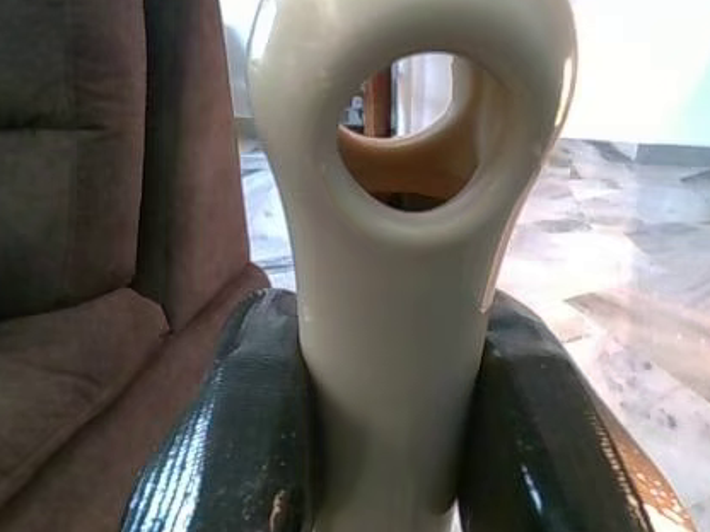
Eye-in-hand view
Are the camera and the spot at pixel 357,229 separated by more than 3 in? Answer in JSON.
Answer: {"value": false}
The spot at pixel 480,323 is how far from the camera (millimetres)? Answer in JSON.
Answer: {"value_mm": 72}
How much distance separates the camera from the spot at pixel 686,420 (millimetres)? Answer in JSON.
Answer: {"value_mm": 1261}
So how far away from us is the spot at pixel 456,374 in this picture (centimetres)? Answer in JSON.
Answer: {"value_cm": 7.2}
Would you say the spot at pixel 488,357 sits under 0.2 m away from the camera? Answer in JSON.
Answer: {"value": true}
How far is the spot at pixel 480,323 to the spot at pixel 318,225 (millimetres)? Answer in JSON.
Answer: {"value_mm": 21}
